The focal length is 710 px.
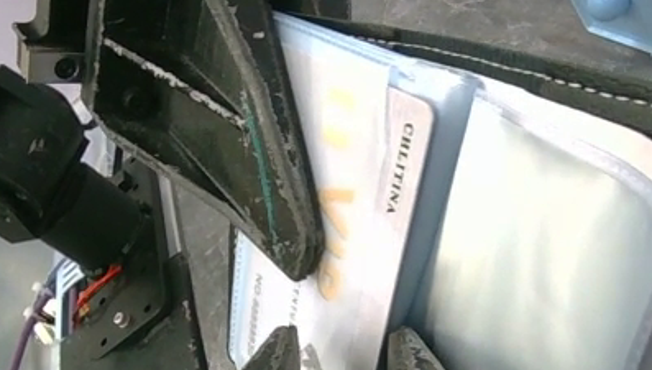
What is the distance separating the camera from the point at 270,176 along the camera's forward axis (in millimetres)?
158

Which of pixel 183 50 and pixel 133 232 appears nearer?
pixel 183 50

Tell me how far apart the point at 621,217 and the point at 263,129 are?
83 mm

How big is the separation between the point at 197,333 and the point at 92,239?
0.12 metres

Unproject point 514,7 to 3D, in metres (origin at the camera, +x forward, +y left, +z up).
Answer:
(0.436, -0.114, 0.106)

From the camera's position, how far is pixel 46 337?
526 mm

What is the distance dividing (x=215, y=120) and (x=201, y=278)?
29.9 centimetres

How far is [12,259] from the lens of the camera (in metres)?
0.65

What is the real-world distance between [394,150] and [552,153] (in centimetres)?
3.4

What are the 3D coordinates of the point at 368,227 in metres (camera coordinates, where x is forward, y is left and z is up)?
(0.140, -0.009, -0.009)

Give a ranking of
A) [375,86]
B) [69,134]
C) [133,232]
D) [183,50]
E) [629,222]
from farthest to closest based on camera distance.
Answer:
[133,232] > [69,134] > [183,50] > [375,86] > [629,222]

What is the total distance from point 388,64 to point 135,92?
84mm

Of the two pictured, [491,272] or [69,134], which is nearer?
[491,272]

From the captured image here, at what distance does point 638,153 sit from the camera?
0.314 feet

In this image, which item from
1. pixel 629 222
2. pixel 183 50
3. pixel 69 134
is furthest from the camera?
pixel 69 134

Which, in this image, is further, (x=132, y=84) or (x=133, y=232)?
(x=133, y=232)

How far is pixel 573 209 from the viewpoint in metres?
0.10

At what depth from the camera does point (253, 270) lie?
7.10 inches

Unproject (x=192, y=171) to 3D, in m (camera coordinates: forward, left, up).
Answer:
(0.183, 0.034, 0.003)

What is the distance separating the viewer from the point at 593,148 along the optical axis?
100 mm

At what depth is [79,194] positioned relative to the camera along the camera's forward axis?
0.49 metres

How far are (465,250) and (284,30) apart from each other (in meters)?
0.07

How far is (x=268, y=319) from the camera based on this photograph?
17.5 cm
